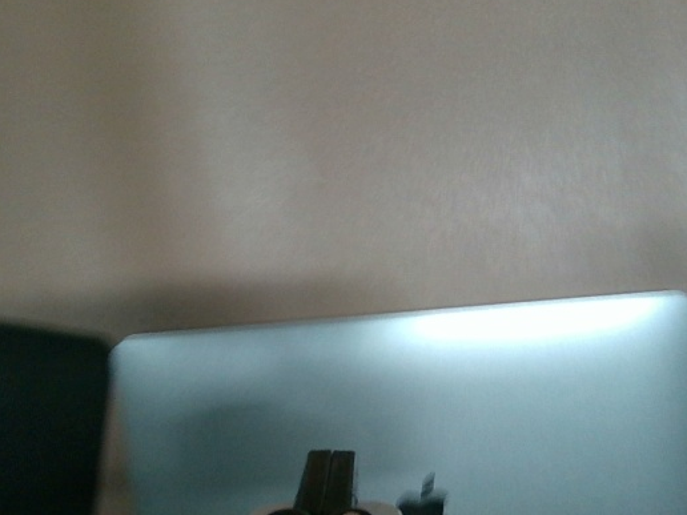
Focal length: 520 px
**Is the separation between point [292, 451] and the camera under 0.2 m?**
Nope.

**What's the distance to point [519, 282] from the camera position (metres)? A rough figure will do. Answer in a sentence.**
It's 0.27 m away.

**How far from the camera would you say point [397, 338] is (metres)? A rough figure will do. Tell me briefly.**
Roughly 0.27 m.

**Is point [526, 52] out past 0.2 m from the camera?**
Yep.

